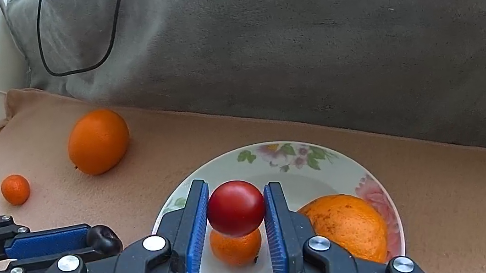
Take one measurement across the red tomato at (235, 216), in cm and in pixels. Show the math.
True size ≈ 2.4 cm
Edges: (235, 180), (235, 237)
Size in the image = 237 - 180 = 57 px
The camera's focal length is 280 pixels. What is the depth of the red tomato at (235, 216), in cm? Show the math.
Depth = focal length * true size / size in the image = 280 * 2.4 / 57 = 11.8 cm
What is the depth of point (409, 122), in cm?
22.0
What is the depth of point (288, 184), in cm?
22.6
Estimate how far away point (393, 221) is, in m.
0.164
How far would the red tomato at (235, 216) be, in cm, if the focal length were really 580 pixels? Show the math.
Depth = focal length * true size / size in the image = 580 * 2.4 / 57 = 24.4 cm
